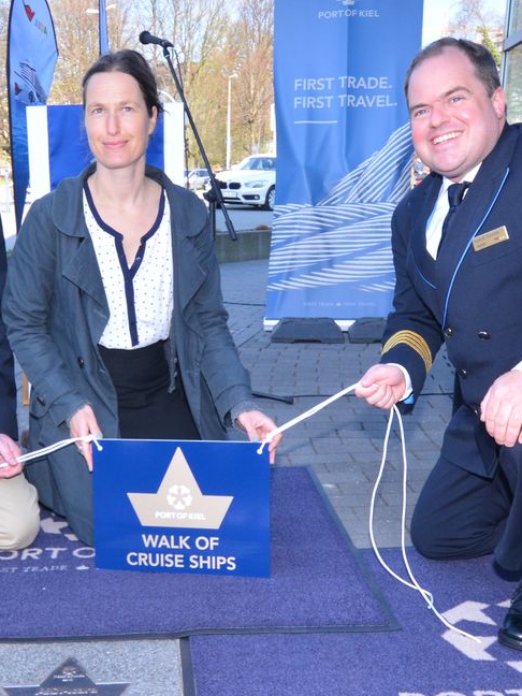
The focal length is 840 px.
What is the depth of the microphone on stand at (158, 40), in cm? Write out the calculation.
Endpoints: (138, 36), (173, 44)
Physical size ~ 24.0 cm
Size in pixels = sqrt((173 - 138)**2 + (44 - 36)**2) = 36 px
Depth = focal length * physical size / size in pixels = 840 * 24.0 / 36 = 560.0 cm
